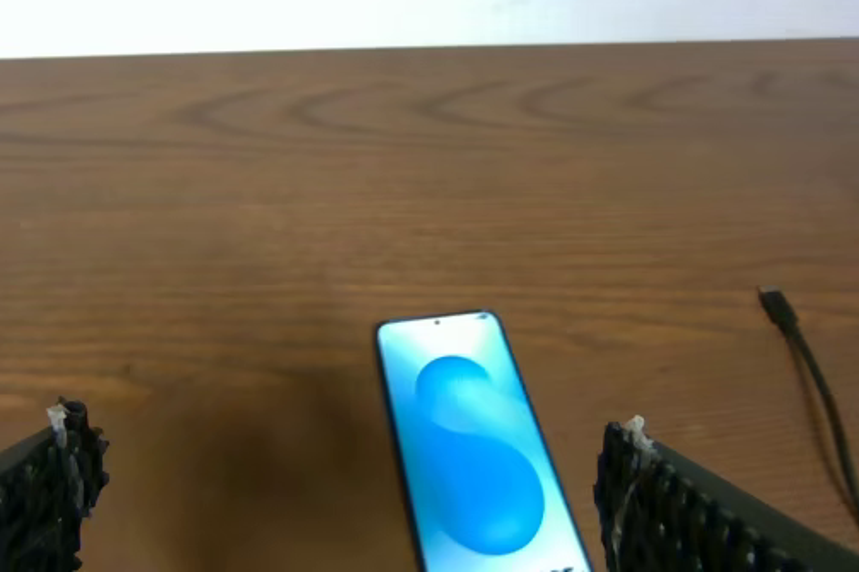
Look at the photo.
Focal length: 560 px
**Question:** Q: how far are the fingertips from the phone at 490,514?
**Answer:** About 0.192 metres straight-line.

